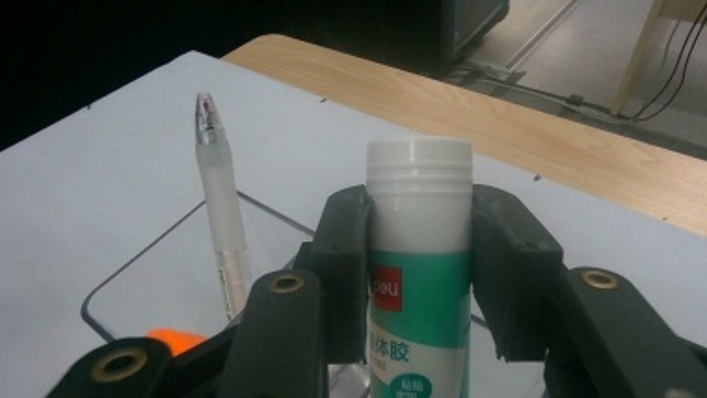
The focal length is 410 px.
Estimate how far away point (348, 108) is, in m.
0.36
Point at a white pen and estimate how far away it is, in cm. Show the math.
Location: (222, 218)
Edge pixels: (207, 207), (238, 202)
Apparent size = √((238 − 207)² + (207 − 202)²) = 31 px
Real size ≈ 1.1 cm
Distance = focal length × real size ÷ apparent size = 410 × 1.1 ÷ 31 = 14.5 cm
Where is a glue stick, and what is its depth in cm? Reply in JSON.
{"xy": [419, 287], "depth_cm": 8.5}
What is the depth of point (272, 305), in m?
0.07
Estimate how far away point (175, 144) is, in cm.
34.3
